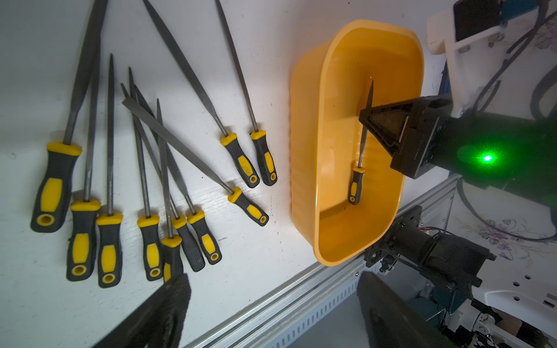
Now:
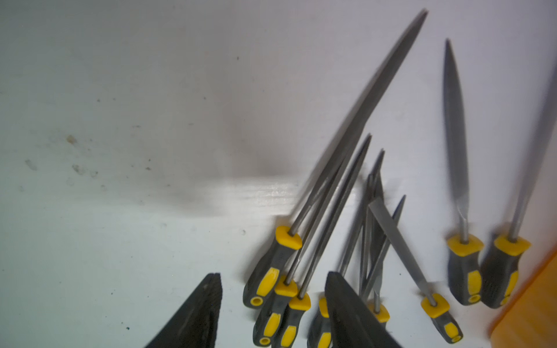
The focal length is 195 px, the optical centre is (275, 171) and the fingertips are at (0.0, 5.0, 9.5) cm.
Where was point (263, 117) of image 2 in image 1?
out of view
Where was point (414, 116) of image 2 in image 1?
[142, 41]
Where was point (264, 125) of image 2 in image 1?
out of view
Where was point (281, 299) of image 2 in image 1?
[82, 216]
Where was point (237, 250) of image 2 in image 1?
[14, 179]
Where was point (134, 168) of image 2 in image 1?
out of view
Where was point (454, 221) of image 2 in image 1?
[218, 126]
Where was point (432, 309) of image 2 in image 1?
[231, 196]
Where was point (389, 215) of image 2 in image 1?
[152, 115]
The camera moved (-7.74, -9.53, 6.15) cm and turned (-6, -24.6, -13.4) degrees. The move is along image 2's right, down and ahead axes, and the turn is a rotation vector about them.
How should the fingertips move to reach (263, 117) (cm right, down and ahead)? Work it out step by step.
Same point in image 1: out of view, so can't triangulate
Depth by eye ≈ 9.4 cm
Right of the camera ≈ -0.6 cm
Down from the camera ≈ -2.4 cm
From the fingertips = (right, down, depth) − fingertips = (-0.6, -2.4, 9.4) − (0.0, 5.0, 9.5) = (-0.6, -7.4, -0.1) cm
Is that point where the fingertips would close? no
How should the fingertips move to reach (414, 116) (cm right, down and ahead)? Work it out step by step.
Same point in image 1: (142, 41)
Lens distortion: small
With the camera's turn undone = (142, 41) rotated by (6, 24.6, 13.4) degrees = (267, 15)
Parallax in x = 267 − 414 = -147 px
Pixels from centre = 267 − 275 = -8 px
Depth = (focal length × move right − pixels from centre × move ahead) ÷ parallax = (195 × (-7.74) − (-8) × 6.15) ÷ (-147) = (-1509.3 − (-49.2)) ÷ (-147) = -1460.1 ÷ (-147) = 9.9 cm
Right of the camera ≈ 7.1 cm
Down from the camera ≈ -2.6 cm
From the fingertips = (right, down, depth) − fingertips = (7.1, -2.6, 9.9) − (0.0, 5.0, 9.5) = (7.1, -7.6, 0.4) cm
Is that point where the fingertips would close? no
